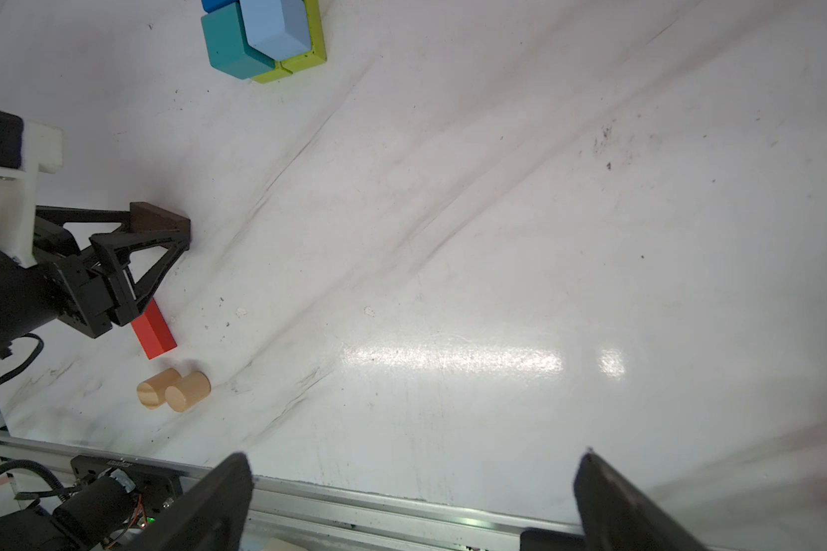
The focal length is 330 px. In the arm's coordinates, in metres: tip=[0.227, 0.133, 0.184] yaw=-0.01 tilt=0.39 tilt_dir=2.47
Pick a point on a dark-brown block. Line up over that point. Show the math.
Dark-brown block: at (159, 216)
Where the gripper would land: (478, 301)
Offset right in the picture ≈ -0.295 m
Offset up in the picture ≈ 0.056 m
Picture right, in the arm's axes = (cos(yaw), sin(yaw)) = (cos(-0.01), sin(-0.01)) = (1.000, -0.010)
Picture up, in the arm's axes = (-sin(yaw), cos(yaw)) = (0.010, 1.000)
Move = offset right * picture right + offset up * picture up = -0.295 * (1.000, -0.010) + 0.056 * (0.010, 1.000) = (-0.294, 0.059) m
Goal = tip + move = (0.227, 0.133) + (-0.294, 0.059) = (-0.067, 0.192) m
Length of the move = sqrt((-0.294)^2 + 0.059^2) = 0.300 m
Lined up already (within 0.02 m)? 0.300 >= 0.02, so no
